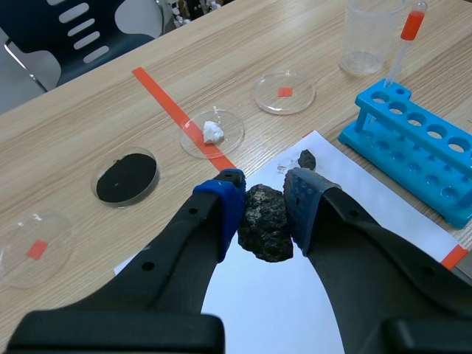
Q: Can you tell whether the dark grey mineral chunk seen at x=264, y=230 is broader than 0.93 cm? Answer yes or no.
A: yes
Q: Please estimate the real-world length of the dark grey mineral chunk seen at x=264, y=230, taking its longest visible dimension. Roughly is fine.
A: about 4 cm
Q: Compute the norm of the vector from the paper seen at x=273, y=306 to the dark grey mineral chunk seen at x=264, y=230. Roughly is fine.
A: about 17 cm
Q: Between the dark grey mineral chunk seen at x=264, y=230 and the paper seen at x=273, y=306, what's closest to the camera?
A: the dark grey mineral chunk
